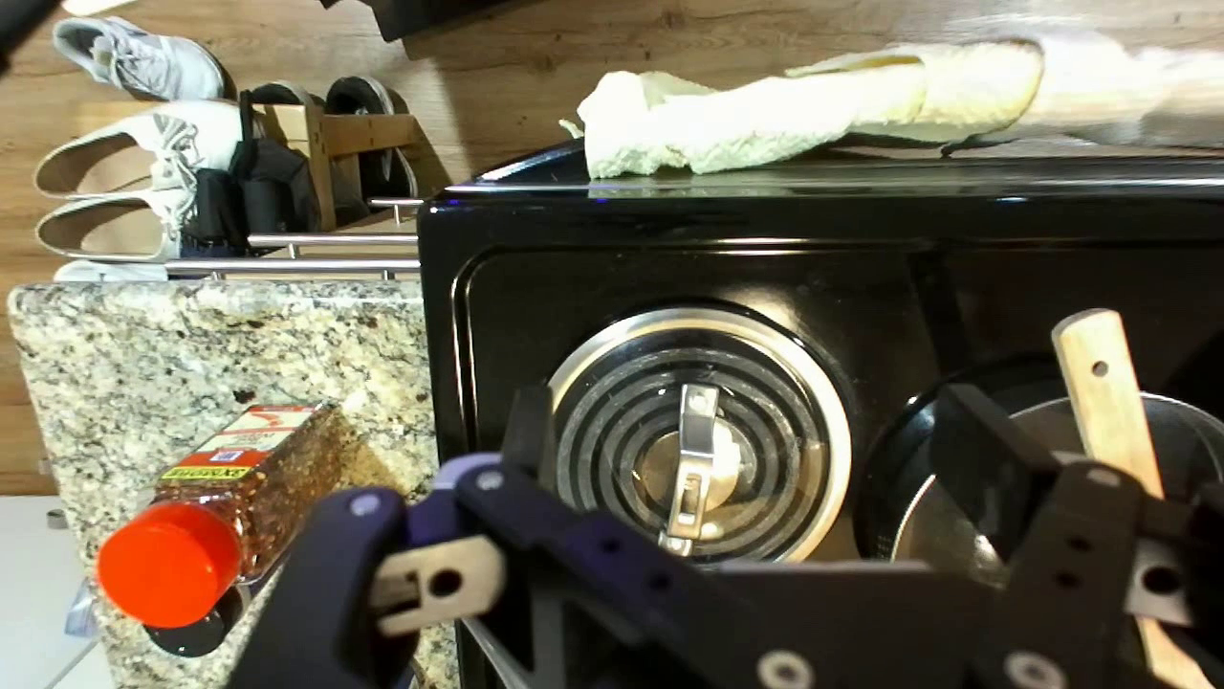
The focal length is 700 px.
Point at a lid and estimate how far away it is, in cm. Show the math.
Location: (167, 558)
Edges: (122, 527), (217, 600)
Size in pixels = sqrt((217 - 122)**2 + (600 - 527)**2) = 120 px
Physical size ~ 5.3 cm
Depth = focal length * physical size / size in pixels = 700 * 5.3 / 120 = 30.9 cm
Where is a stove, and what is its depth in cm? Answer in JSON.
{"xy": [741, 312], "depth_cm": 38.0}
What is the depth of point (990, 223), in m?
0.363
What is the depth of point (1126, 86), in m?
0.427
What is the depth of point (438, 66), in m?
1.241
